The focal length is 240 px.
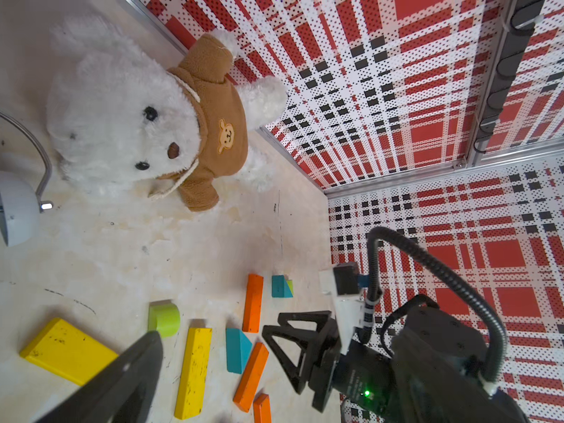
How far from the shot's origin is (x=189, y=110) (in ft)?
0.785

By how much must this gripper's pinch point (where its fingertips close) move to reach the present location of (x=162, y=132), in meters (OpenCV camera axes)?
(-0.104, -0.115, 0.112)

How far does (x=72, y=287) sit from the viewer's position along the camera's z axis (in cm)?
20.9

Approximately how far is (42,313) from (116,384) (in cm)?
19.2

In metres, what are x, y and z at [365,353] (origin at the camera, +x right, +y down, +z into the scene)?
(0.097, 0.154, 0.280)

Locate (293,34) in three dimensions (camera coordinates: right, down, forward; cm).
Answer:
(1.8, -27.5, 39.2)

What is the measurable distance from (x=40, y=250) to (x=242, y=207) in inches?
11.01

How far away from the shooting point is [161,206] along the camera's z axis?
0.297 meters

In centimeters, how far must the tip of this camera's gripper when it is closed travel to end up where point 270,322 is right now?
39.8

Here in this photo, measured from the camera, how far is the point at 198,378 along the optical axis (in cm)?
29.1

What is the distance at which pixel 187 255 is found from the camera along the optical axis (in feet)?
1.051

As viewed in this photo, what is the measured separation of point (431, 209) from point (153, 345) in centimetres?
85.4

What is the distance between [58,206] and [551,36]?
692 mm

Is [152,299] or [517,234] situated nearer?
[152,299]

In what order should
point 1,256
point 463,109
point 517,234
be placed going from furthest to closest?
point 517,234, point 463,109, point 1,256

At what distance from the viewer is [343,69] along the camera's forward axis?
1.488 ft

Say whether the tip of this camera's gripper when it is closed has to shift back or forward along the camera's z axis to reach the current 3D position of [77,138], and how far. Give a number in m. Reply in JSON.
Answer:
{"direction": "forward", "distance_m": 0.084}

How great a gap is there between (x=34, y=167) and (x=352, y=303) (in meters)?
0.335

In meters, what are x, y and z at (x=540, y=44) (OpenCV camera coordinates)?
(0.419, -0.254, 0.392)

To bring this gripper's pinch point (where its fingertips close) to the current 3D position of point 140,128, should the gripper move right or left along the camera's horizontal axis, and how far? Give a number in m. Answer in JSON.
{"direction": "left", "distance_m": 0.119}

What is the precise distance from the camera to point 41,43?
0.694 feet

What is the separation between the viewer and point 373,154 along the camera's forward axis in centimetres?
71.9

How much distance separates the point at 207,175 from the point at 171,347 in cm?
19.9

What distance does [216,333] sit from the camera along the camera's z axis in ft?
1.135

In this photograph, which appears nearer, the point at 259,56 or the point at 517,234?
the point at 259,56

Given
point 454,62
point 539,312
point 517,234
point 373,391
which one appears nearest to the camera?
point 373,391

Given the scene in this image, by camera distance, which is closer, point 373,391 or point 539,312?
point 373,391
